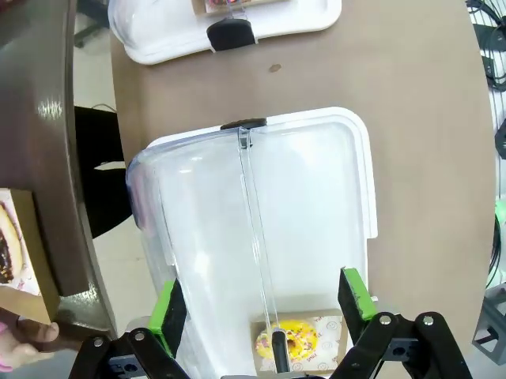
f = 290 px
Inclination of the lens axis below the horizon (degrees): 79
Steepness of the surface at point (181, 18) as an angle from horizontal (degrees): 5
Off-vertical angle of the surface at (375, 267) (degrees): 90
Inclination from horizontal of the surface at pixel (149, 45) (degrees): 33
